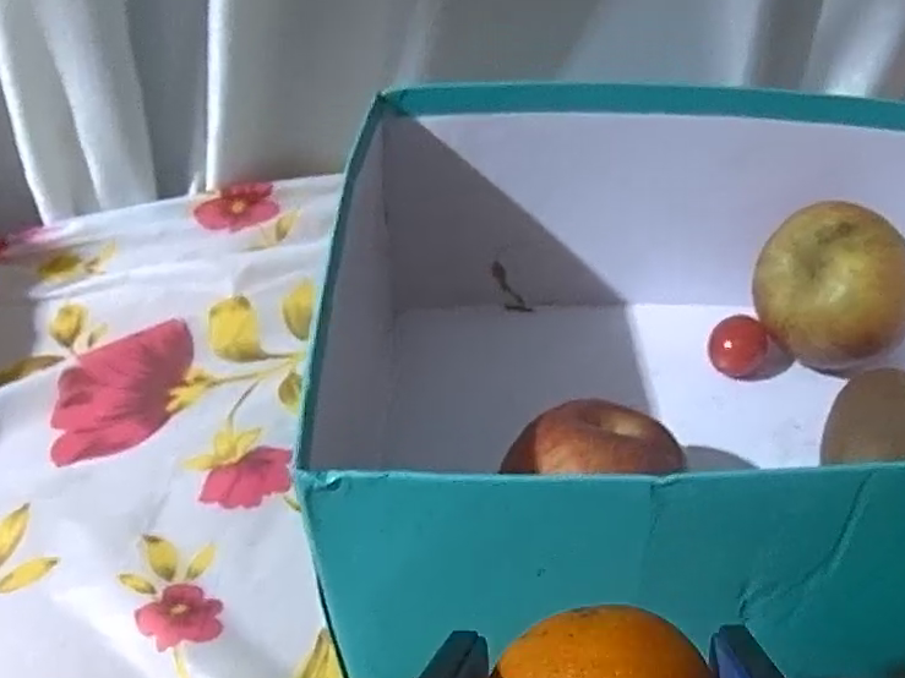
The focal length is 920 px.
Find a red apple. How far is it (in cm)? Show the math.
Position in the image: (592, 443)
Endpoints: (517, 436), (674, 436)
Apparent size = 674 - 517 = 157 px
True size ≈ 5.0 cm
Distance from the camera = focal length × true size / apparent size = 920 × 5.0 / 157 = 29.3 cm
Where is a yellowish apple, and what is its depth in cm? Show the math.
Position in the image: (833, 284)
Endpoints: (778, 226), (897, 344)
Apparent size = √((897 - 778)² + (344 - 226)²) = 168 px
True size ≈ 6.9 cm
Distance from the camera = focal length × true size / apparent size = 920 × 6.9 / 168 = 37.8 cm
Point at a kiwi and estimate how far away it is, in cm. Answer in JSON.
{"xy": [879, 416], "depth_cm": 32.2}
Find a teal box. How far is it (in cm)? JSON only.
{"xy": [837, 551], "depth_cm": 21.7}
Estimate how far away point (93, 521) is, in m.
0.305
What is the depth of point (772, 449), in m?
0.355
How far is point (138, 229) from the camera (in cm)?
43.1
